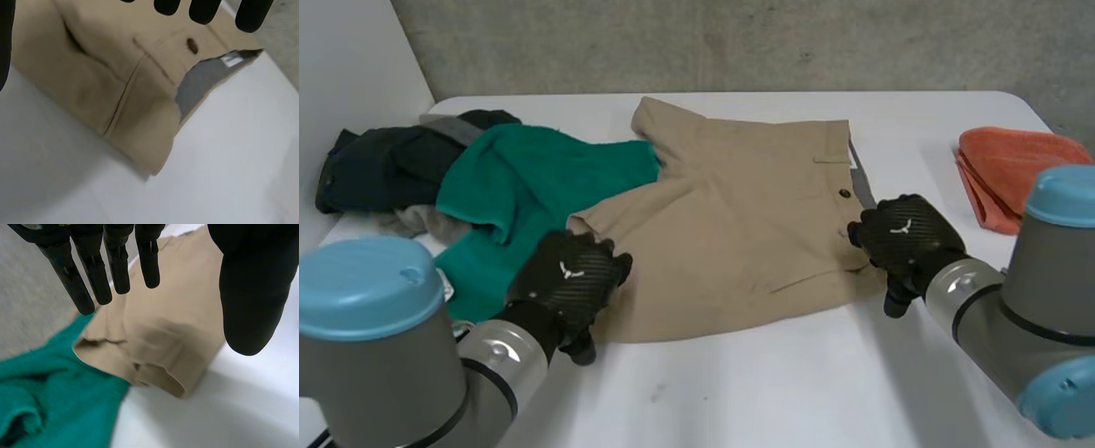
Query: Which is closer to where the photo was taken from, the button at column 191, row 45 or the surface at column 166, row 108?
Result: the surface at column 166, row 108
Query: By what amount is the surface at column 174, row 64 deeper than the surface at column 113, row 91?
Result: about 0.078 metres
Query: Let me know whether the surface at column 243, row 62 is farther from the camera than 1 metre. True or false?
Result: false
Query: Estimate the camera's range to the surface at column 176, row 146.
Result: about 0.230 metres
